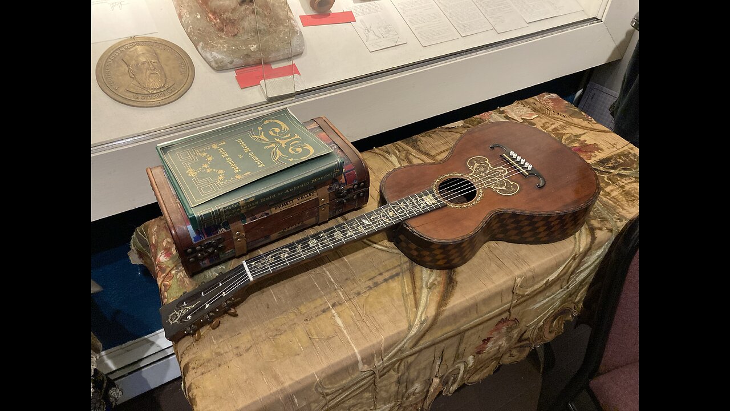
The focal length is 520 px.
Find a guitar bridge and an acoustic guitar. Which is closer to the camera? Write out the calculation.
Guitar bridge: pixel (520, 164), depth ≈ 117.7 cm
Acoustic guitar: pixel (433, 213), depth ≈ 106.1 cm
Depths: 106.1 < 117.7
Closer to the camera: acoustic guitar
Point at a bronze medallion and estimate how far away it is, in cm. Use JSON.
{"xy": [145, 72], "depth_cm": 113.4}
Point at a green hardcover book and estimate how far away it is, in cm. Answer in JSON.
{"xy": [237, 156], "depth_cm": 101.3}
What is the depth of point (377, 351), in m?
0.97
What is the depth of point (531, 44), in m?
1.52
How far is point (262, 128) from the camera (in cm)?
107.3
